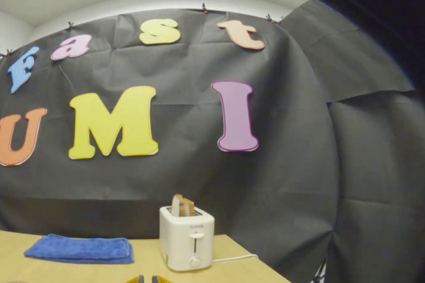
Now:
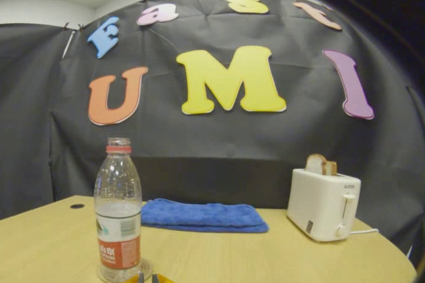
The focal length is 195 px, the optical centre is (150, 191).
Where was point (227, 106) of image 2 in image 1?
[105, 151]
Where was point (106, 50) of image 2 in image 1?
[19, 85]
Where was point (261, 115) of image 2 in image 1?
[135, 159]
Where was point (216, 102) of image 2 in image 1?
[96, 148]
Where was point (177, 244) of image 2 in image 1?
[55, 275]
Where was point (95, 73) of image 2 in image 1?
[5, 110]
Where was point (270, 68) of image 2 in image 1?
[150, 111]
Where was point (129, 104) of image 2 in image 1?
[27, 146]
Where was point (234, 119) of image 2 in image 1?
[111, 164]
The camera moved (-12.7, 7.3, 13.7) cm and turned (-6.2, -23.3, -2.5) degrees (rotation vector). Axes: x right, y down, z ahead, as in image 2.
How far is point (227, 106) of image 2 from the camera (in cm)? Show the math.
In image 1: (105, 151)
Lens distortion: too large to triangulate
Depth ≈ 56.1 cm
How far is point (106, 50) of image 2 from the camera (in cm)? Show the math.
In image 1: (19, 85)
Lens distortion: too large to triangulate
Depth ≈ 80.0 cm
